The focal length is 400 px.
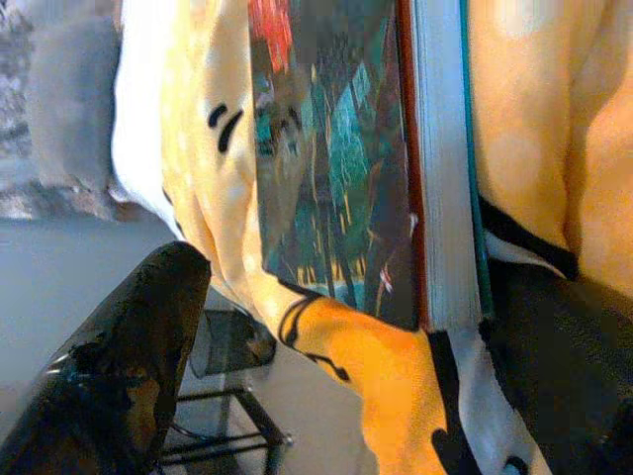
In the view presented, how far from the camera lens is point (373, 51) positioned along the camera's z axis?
88mm

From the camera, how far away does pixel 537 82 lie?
7.6 cm

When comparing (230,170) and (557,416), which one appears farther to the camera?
(230,170)

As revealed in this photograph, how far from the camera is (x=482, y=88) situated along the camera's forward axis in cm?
7.9

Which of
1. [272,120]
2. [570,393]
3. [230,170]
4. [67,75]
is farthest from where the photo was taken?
[67,75]

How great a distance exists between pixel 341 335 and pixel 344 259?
0.150 ft

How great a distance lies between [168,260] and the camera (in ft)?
0.29

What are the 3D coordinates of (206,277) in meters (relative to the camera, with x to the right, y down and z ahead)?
(-0.028, 0.011, 0.098)

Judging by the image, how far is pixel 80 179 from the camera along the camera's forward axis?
3.001ft

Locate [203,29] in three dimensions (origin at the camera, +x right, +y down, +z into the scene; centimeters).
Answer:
(-7.3, -12.9, 24.9)

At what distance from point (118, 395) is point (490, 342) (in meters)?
0.07

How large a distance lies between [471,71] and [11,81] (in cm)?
127.6

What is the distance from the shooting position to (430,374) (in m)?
0.11

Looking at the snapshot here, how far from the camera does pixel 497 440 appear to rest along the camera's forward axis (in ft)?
0.32

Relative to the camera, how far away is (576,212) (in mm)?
86

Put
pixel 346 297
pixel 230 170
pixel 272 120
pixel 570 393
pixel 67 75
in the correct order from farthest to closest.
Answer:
pixel 67 75 > pixel 230 170 > pixel 272 120 > pixel 346 297 > pixel 570 393

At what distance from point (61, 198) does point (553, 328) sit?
49.50 inches

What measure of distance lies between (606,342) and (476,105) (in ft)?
0.16

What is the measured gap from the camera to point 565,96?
79 mm

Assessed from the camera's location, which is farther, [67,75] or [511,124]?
[67,75]

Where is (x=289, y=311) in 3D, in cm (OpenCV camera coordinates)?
(-1.4, 3.6, 18.6)

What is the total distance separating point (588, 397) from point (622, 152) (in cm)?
5.0

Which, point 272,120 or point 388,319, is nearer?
point 388,319
